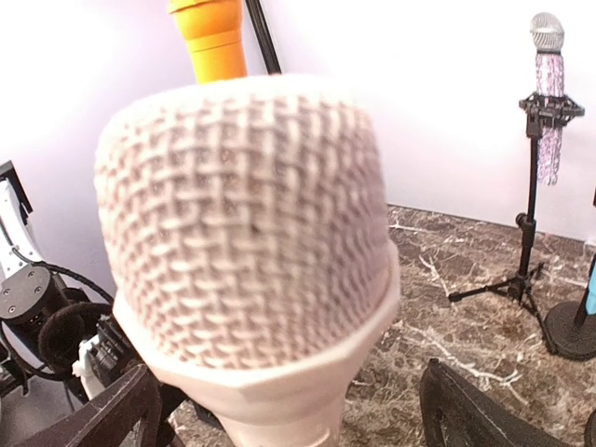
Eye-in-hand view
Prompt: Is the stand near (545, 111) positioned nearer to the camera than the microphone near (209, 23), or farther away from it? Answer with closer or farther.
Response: Farther

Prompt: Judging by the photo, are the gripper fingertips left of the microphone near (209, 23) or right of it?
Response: Right

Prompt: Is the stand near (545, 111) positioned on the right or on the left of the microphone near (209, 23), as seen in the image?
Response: Right

